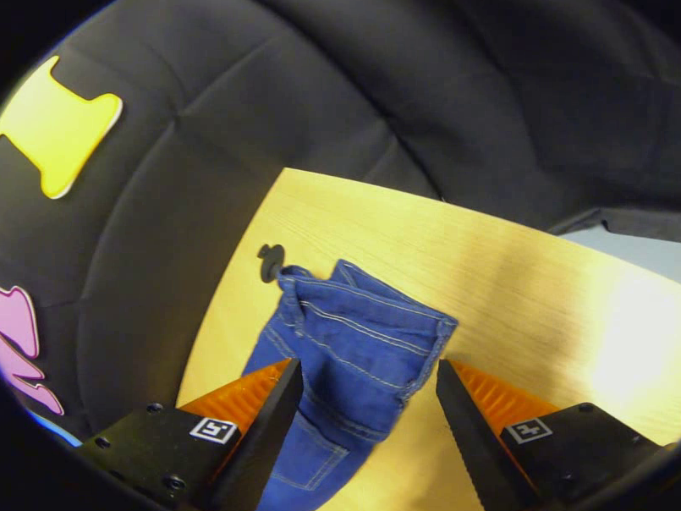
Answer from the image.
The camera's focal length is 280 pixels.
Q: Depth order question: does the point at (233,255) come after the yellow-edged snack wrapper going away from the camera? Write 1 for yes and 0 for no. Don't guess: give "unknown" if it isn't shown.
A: unknown
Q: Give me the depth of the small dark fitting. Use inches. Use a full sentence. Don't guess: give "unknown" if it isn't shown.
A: The camera's distance to the small dark fitting comes out to 13.7 inches.
